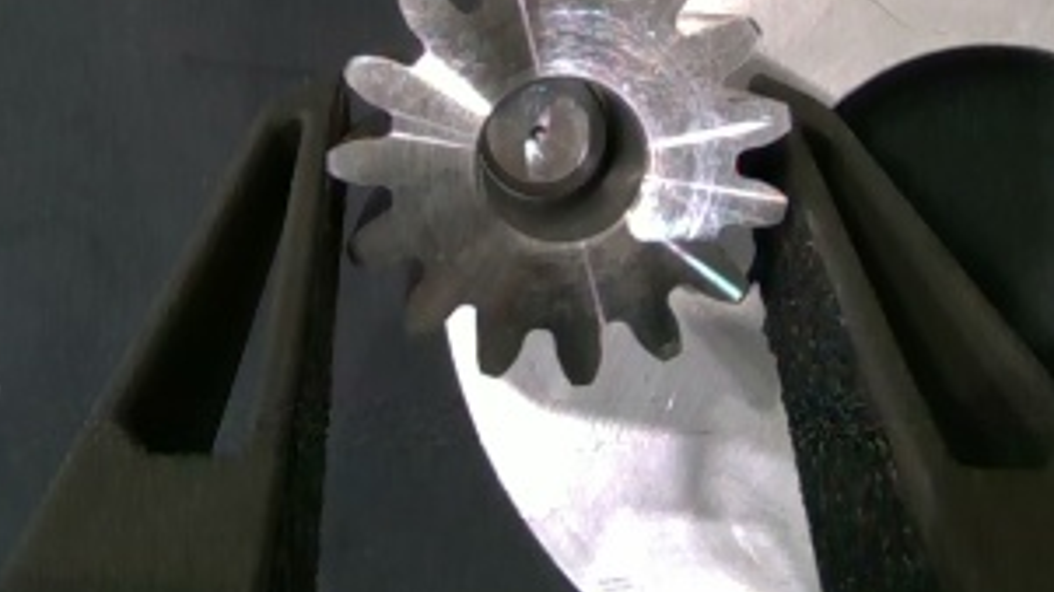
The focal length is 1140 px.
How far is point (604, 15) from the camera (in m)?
0.103
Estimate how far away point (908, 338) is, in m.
0.093
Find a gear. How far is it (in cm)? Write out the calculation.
Pixel: (555, 155)
Endpoints: (395, 203), (753, 94)
Apparent span = sqrt((753 - 395)**2 + (203 - 94)**2) = 374 px
True span ~ 3.4 cm
Distance from the camera = focal length * true span / apparent span = 1140 * 3.4 / 374 = 10.4 cm
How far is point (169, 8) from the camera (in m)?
0.164
